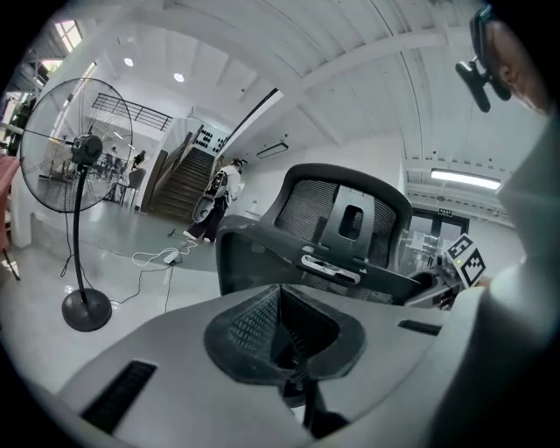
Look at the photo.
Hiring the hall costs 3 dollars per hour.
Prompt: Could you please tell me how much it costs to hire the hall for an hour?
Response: It costs 3 dollars per hour to hire the hall.

Prompt: What distance separates the spot at pixel [336, 118] from the camera?
Response: Approximately 65.5 inches

Prompt: What is the depth value of the chair at [341, 227]?
Response: Approximately 7.0 inches

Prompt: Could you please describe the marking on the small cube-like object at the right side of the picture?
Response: It has a black-and-white square pattern that looks like a fiducial marker.

Prompt: Which is closer to the camera if you compare the spot at pixel [282, 146] and the spot at pixel [370, 283]?
Response: The spot at pixel [370, 283]

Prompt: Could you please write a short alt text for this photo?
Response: A fisheye view of a bright white indoor space with a mesh-backed chair, a standing fan and a staircase in the background.

Prompt: depth of the spot at pixel [350, 240]
Response: Approximately 6.4 inches

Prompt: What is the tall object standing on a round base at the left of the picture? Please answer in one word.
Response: Fan

